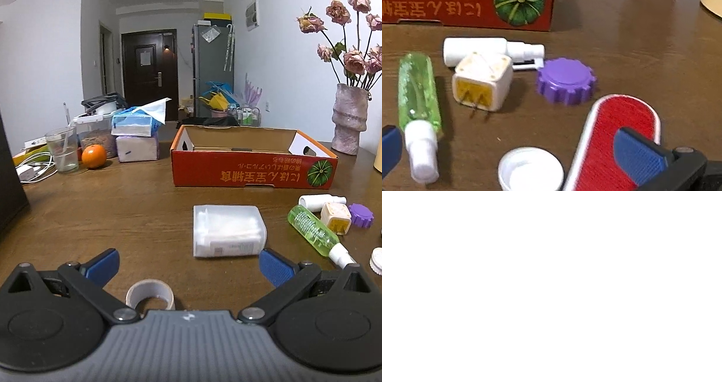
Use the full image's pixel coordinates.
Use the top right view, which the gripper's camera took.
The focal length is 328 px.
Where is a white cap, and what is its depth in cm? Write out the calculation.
Pixel: (530, 176)
Edge pixels: (497, 177), (564, 177)
Apparent span = 564 - 497 = 67 px
Real span ~ 4.3 cm
Depth = focal length * real span / apparent span = 328 * 4.3 / 67 = 21.1 cm
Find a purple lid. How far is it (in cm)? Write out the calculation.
Pixel: (566, 82)
Edge pixels: (537, 76), (594, 86)
Apparent span = sqrt((594 - 537)**2 + (86 - 76)**2) = 58 px
Real span ~ 5.3 cm
Depth = focal length * real span / apparent span = 328 * 5.3 / 58 = 30.0 cm
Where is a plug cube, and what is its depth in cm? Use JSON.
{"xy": [482, 82], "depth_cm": 25.7}
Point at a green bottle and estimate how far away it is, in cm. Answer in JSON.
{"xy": [419, 95], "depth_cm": 24.3}
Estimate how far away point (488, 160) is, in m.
0.227
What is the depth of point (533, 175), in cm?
19.9
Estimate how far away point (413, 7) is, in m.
0.384
